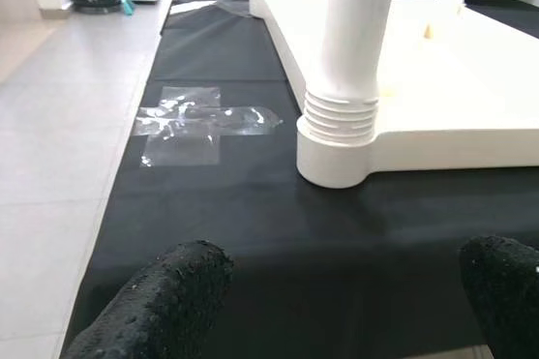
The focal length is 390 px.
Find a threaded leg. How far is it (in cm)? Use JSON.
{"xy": [348, 85], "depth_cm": 24.0}
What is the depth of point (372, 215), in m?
0.264
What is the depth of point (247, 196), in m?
0.271
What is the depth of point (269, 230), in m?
0.247
